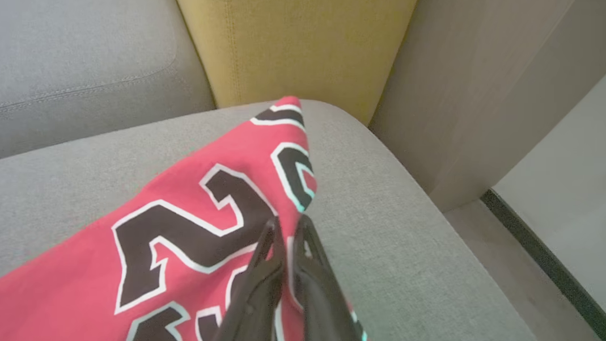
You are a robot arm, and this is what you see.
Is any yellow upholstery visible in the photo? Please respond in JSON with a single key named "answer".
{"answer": "yes"}

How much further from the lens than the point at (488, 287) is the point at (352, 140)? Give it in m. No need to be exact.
0.11 metres.

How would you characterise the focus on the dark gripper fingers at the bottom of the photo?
Soft and somewhat blurred

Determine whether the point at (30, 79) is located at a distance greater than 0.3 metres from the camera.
Yes.

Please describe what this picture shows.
A dark gripper is positioned at a red fabric item with a black and white pattern, which lies on a grey upholstered seat with a yellow cushioned section behind it.

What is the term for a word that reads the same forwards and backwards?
A palindrome

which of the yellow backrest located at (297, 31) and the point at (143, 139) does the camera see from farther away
The yellow backrest located at (297, 31).

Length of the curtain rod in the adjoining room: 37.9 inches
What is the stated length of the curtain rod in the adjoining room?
The curtain rod in the adjoining room is 37.9 inches long.

